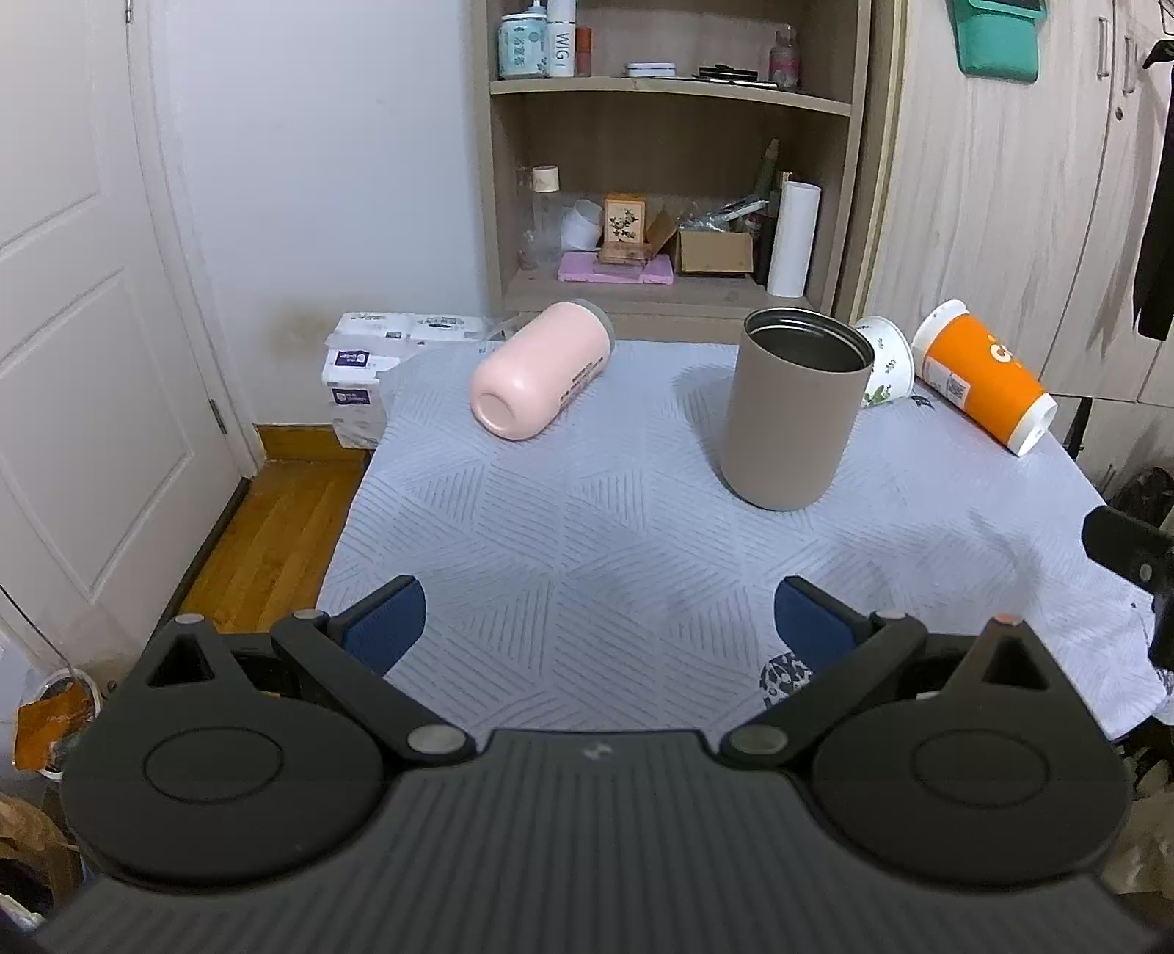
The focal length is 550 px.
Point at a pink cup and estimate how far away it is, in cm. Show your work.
Pixel: (542, 371)
Edge pixels: (511, 337), (572, 398)
Span in the image = sqrt((572 - 511)^2 + (398 - 337)^2) = 86 px
Real span: about 5.9 cm
Depth = focal length * real span / span in the image = 550 * 5.9 / 86 = 37.7 cm
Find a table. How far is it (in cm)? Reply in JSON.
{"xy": [588, 530], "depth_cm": 30.9}
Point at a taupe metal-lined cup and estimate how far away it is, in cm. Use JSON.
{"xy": [799, 407], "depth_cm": 27.1}
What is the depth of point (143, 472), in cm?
94.1
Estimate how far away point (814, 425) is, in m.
0.276
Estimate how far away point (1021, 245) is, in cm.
56.2
